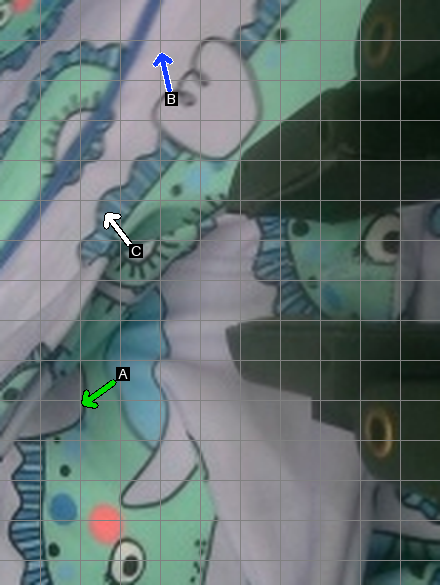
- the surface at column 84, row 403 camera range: 4.5 inches
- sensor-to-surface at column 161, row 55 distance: 5.4 inches
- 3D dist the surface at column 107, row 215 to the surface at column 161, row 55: 1.4 inches
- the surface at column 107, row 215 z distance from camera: 5.5 inches
